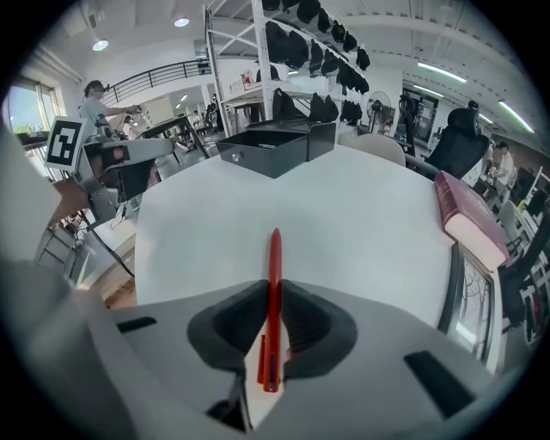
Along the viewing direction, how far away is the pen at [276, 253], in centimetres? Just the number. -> 12.3
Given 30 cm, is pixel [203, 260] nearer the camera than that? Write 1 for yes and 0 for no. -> 1
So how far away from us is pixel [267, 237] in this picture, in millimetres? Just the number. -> 152
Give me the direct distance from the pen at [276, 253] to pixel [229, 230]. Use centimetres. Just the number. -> 7.7
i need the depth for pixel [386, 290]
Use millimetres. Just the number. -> 90
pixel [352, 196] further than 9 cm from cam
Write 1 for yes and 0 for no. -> 1
